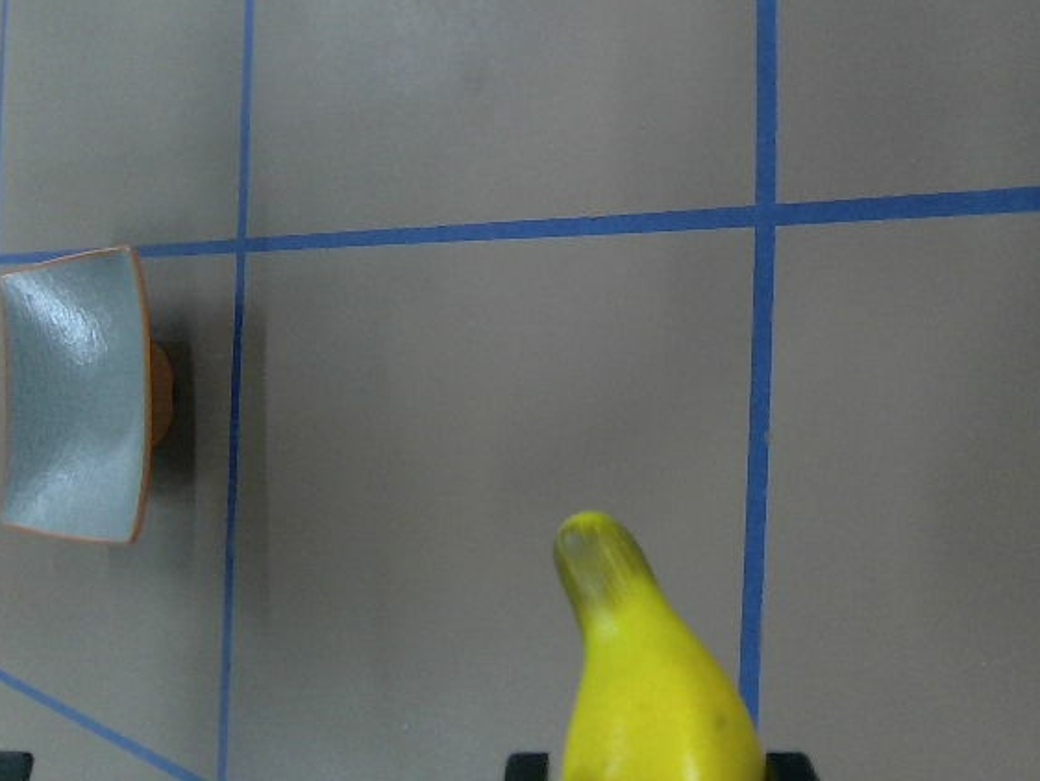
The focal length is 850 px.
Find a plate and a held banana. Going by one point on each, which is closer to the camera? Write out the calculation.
Plate: pixel (74, 393), depth ≈ 63.5 cm
Held banana: pixel (654, 696), depth ≈ 15.1 cm
Compare the depths: 15.1 < 63.5
Answer: held banana
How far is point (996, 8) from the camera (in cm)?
34.6
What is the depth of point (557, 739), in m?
0.458
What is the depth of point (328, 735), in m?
0.558
